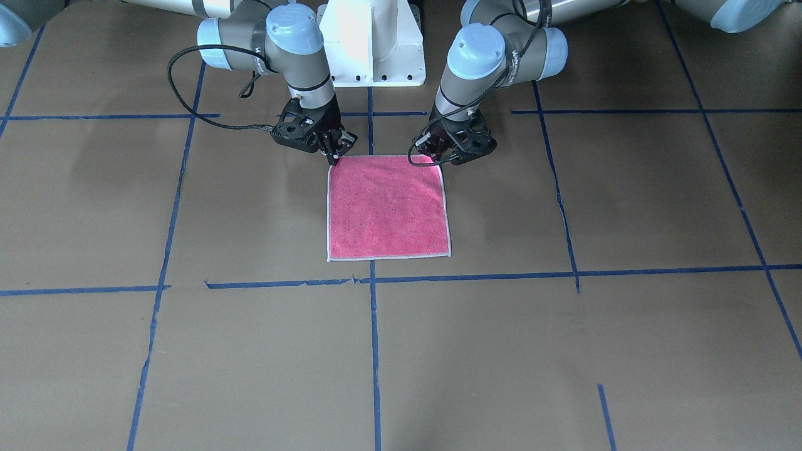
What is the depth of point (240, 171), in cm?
92.0
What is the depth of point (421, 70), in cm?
103.3
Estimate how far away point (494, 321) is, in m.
0.811
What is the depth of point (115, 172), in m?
0.906
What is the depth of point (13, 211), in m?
0.854
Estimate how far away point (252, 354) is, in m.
0.772
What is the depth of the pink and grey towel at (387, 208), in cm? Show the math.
Edge pixels: (327, 208), (447, 208)
Actual size ≈ 24.8 cm
Size in the image = 447 − 327 = 120 px
Focal length ≈ 430 px
Distance from the camera = focal length × actual size / size in the image = 430 × 24.8 / 120 = 88.9 cm
